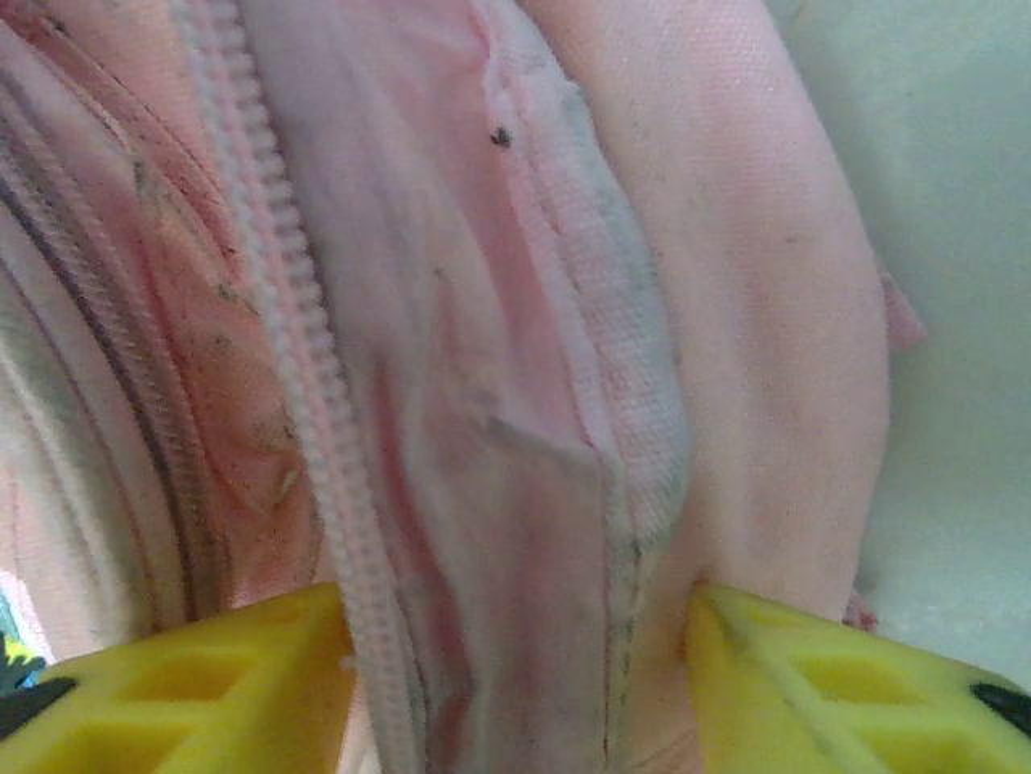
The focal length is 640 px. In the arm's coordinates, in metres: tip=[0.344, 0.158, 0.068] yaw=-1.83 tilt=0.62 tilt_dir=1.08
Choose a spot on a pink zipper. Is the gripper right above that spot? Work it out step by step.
Pink zipper: at (274, 323)
Spot straight below the gripper: (521, 613)
Offset right in the picture ≈ -0.014 m
Offset up in the picture ≈ 0.047 m
Picture right, in the arm's axes = (cos(yaw), sin(yaw)) = (cos(-1.83), sin(-1.83)) = (-0.256, -0.967)
Picture up, in the arm's axes = (-sin(yaw), cos(yaw)) = (0.967, -0.256)
Move = offset right × picture right + offset up × picture up = -0.014 × (-0.256, -0.967) + 0.047 × (0.967, -0.256) = (0.049, 0.002) m
New position = tip + move = (0.344, 0.158) + (0.049, 0.002) = (0.393, 0.160) m
Length of the move = √(0.049² + 0.002²) = 0.049 m
Lined up (within 0.02 m)? 0.049 ≥ 0.02, so no
